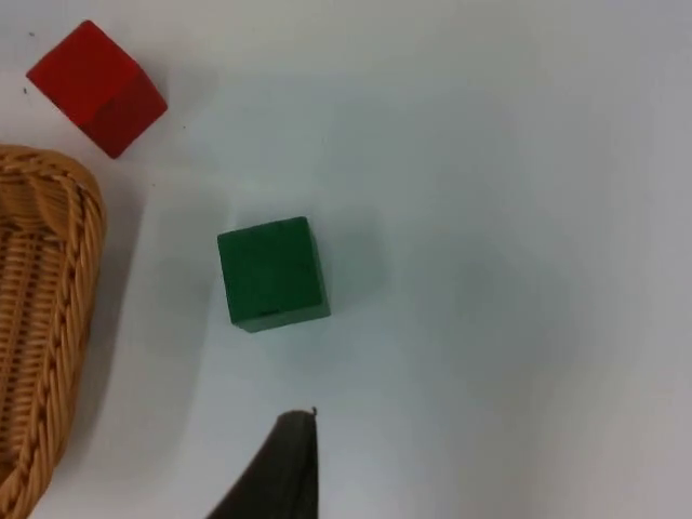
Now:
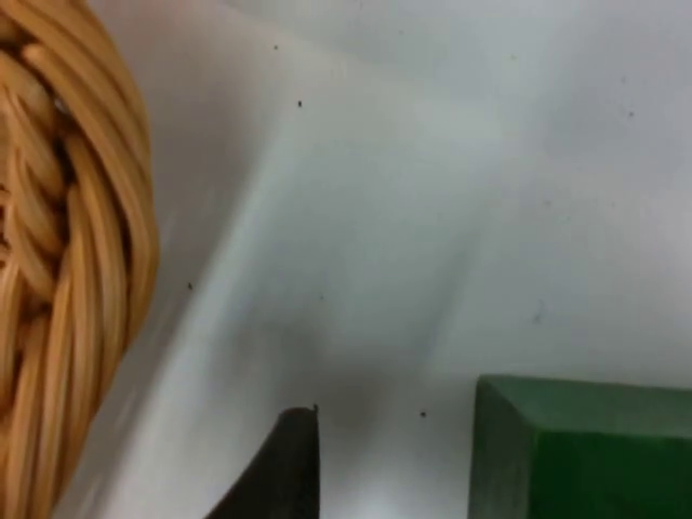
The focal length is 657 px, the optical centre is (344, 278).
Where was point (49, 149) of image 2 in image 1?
[76, 193]
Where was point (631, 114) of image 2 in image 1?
[268, 156]
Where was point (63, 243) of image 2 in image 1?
[83, 213]
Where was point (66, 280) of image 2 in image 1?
[86, 221]
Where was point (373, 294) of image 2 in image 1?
[195, 239]
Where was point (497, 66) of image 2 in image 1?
[219, 153]
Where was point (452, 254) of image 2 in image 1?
[219, 217]
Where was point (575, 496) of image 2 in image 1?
[234, 250]
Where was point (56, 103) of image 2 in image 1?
[75, 182]
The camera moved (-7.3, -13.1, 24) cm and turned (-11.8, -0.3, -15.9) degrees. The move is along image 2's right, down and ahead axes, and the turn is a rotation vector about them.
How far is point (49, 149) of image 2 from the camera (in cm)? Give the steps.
Match in image 1: (76, 193)
Lens distortion: small
With the camera's turn undone = (76, 193) rotated by (11.8, 0.3, 15.9) degrees = (118, -24)
Disparity in y = -24 - 149 = -173 px
Pixels from centre = -24 - 278 = -302 px
Depth = (focal length · move down - pixels from centre · move ahead) / disparity = (657 · (-13.1) - (-302) · 24) / (-173) = (-8606.7 - (-7248)) / (-173) = -1358.7 / (-173) = 7.9 cm
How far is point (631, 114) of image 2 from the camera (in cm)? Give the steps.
Match in image 1: (268, 156)
Lens distortion: small
With the camera's turn undone = (268, 156) rotated by (11.8, 0.3, 15.9) degrees = (325, -7)
Disparity in x = 325 - 631 = -306 px
Pixels from centre = 325 - 344 = -19 px
Depth = (focal length · move right - pixels from centre · move ahead) / disparity = (657 · (-7.3) - (-19) · 24) / (-306) = (-4796.1 - (-456)) / (-306) = -4340.1 / (-306) = 14.2 cm
